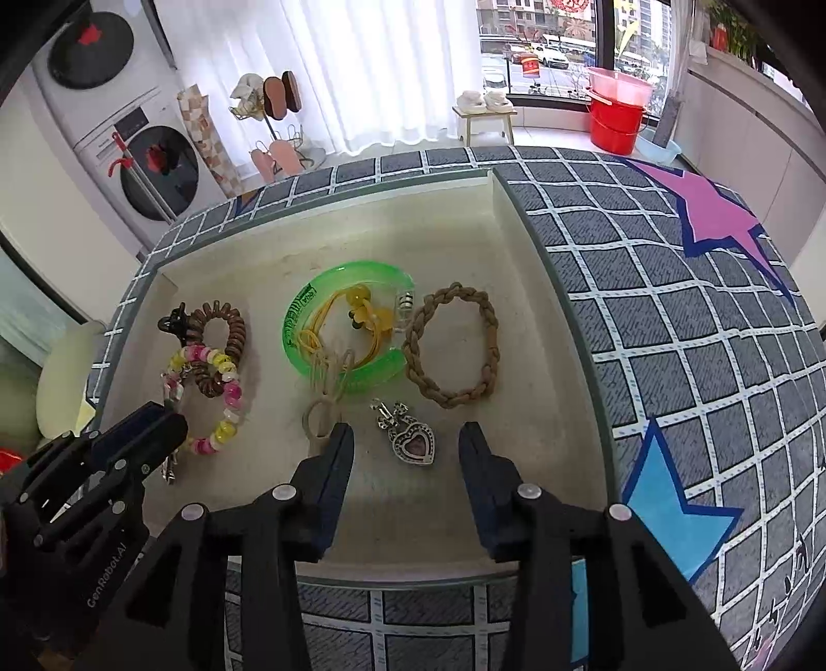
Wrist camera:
(1) How far should the silver heart pendant near (x=413, y=447) move left/right, up/down and forward/back, in the camera's frame, to reach where the grey checked cover near (x=671, y=320) is? I need it in mm. Use signs: + is right and down and forward.
Solution: [+154, -59, +6]
(2) Is the silver heart pendant near (x=413, y=447) more than 6.9 mm in width? (Y/N)
Solution: Y
